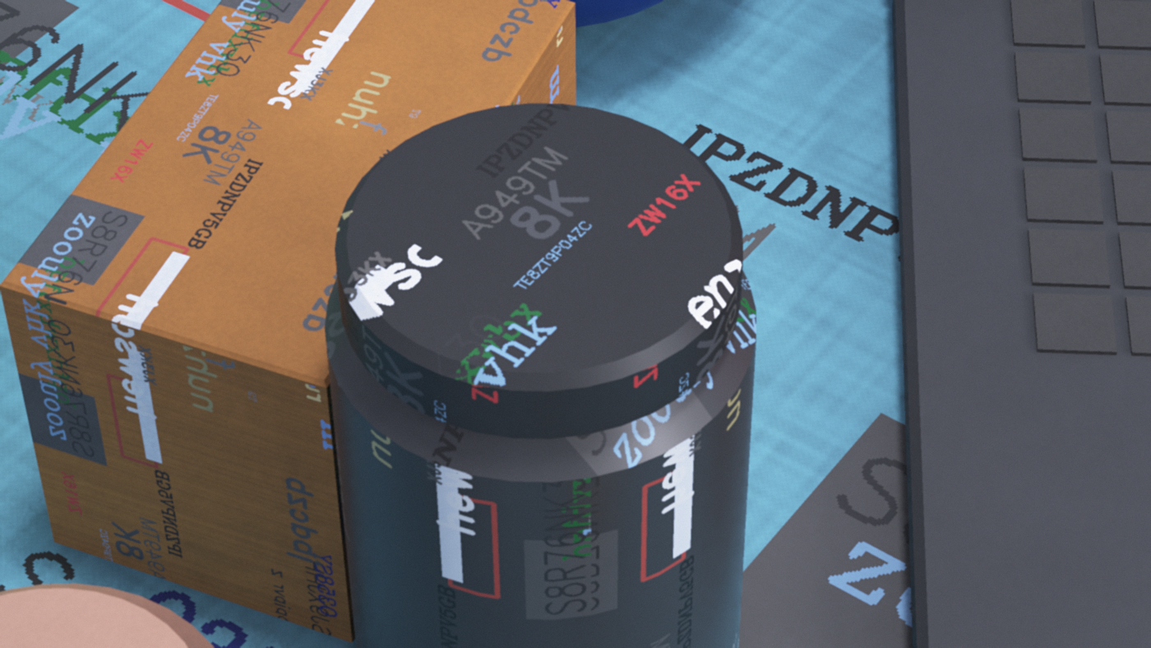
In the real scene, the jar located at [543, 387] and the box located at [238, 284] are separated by 9.3 centimeters, point to point.
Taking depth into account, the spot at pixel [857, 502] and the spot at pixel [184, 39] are 20.5 centimeters apart.
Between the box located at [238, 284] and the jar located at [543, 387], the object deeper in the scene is the box.
